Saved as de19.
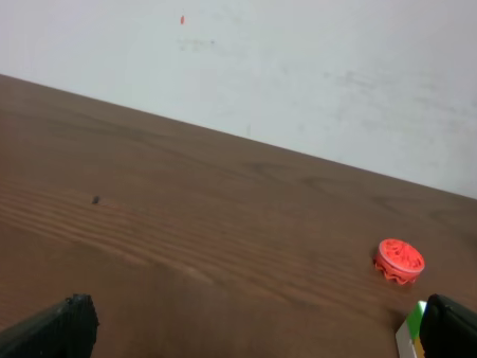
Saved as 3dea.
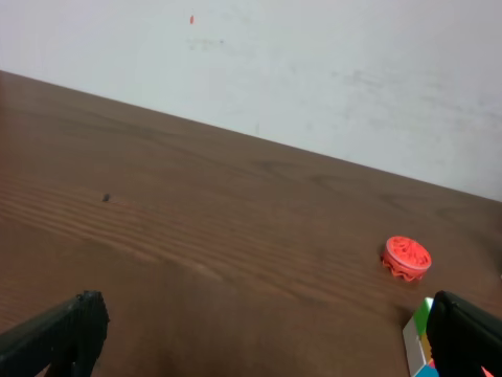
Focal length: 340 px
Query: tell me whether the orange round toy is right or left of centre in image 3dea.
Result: Right
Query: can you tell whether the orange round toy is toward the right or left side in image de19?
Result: Right
